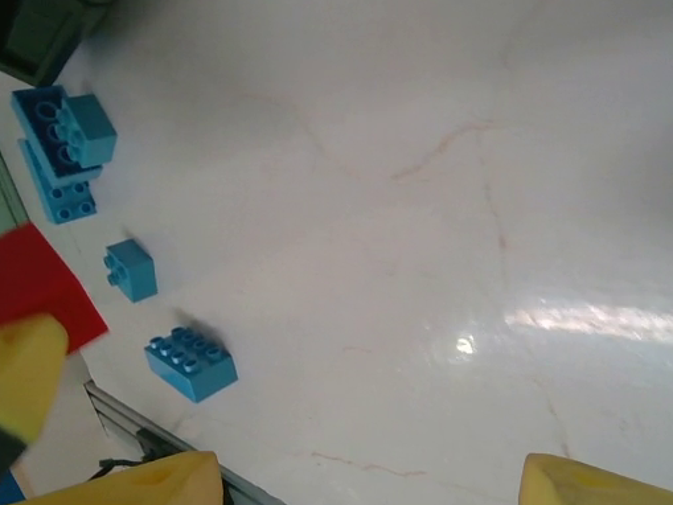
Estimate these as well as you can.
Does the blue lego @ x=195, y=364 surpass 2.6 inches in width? No.
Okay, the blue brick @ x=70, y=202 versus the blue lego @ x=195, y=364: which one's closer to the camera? The blue lego.
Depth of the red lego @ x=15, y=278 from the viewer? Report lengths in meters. 0.170 meters.
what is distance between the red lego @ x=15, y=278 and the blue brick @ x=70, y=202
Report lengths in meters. 0.255 meters.
